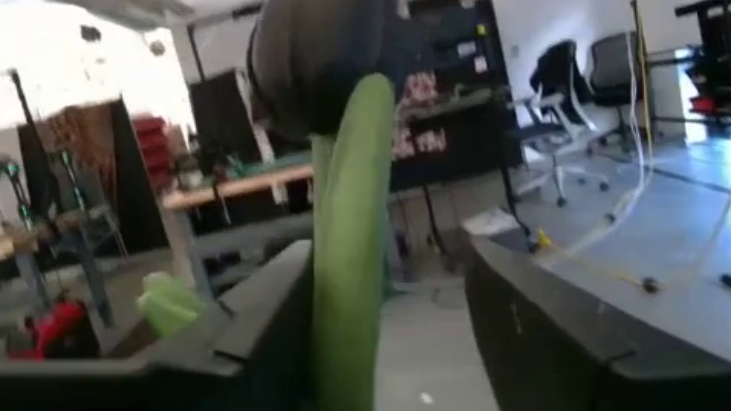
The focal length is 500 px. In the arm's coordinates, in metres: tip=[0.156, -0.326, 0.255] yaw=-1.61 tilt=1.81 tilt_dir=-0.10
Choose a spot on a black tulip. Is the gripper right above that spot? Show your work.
Black tulip: pixel (318, 40)
Spot straight below the gripper: (389, 265)
Error right in the picture ≈ -0.003 m
Error up in the picture ≈ 0.000 m
Picture right, in the arm's axes = (cos(yaw), sin(yaw)) = (cos(-1.61), sin(-1.61)) = (-0.039, -0.999)
Picture up, in the arm's axes = (-sin(yaw), cos(yaw)) = (0.999, -0.039)
Move = error right × picture right + error up × picture up = -0.003 × (-0.039, -0.999) + 0.000 × (0.999, -0.039) = (0.000, 0.003) m
Target = tip + move = (0.156, -0.326) + (0.000, 0.003) = (0.156, -0.323) m
Distance to move = √(0.000² + 0.003²) = 0.003 m
Lined up (within 0.02 m)? 0.003 < 0.02, so yes
